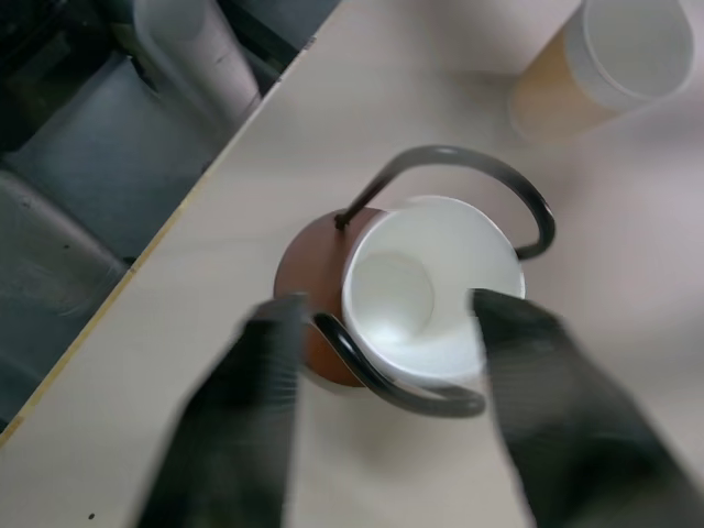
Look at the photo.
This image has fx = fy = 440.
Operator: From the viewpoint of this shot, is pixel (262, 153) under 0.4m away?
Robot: yes
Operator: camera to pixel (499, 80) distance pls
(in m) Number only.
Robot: 0.304
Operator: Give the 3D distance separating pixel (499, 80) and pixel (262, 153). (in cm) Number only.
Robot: 17.6
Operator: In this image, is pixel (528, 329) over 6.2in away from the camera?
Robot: no
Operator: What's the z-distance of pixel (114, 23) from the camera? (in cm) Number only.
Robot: 39.1
